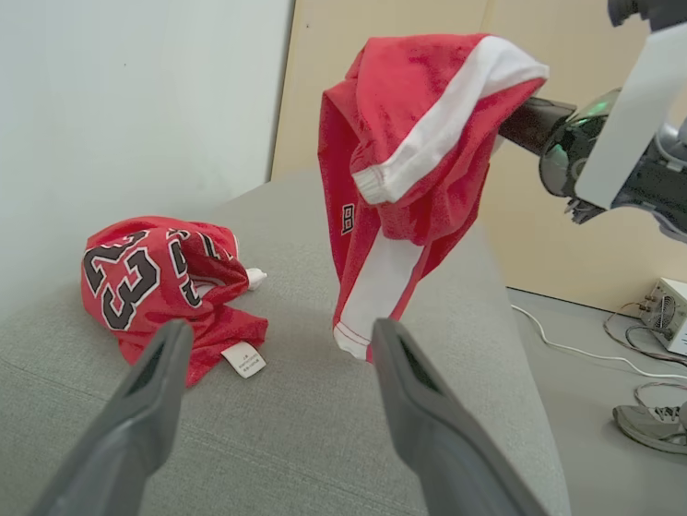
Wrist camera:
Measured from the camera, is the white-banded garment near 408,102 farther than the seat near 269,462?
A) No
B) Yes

A

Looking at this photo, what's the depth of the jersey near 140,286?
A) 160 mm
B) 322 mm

B

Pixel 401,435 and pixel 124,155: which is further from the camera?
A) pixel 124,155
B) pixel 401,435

A

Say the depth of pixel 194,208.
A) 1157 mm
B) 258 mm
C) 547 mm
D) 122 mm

A

